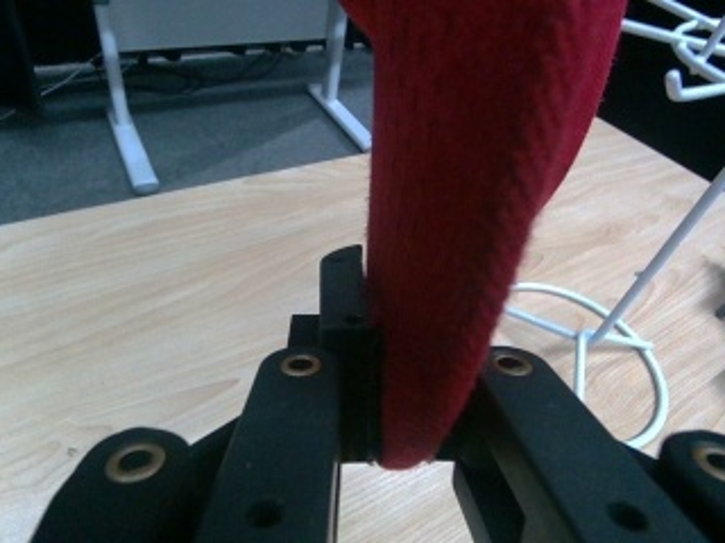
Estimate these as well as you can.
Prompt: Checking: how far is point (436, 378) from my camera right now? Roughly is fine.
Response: 8 centimetres or so.

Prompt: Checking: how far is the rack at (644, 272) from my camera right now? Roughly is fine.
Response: 28 centimetres or so.

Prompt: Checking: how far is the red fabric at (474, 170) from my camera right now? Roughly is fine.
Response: 6 centimetres or so.

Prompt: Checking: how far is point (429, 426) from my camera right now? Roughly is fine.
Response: 8 centimetres or so.

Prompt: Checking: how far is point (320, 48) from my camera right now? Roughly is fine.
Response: 229 centimetres or so.

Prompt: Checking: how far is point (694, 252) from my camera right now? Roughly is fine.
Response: 46 centimetres or so.

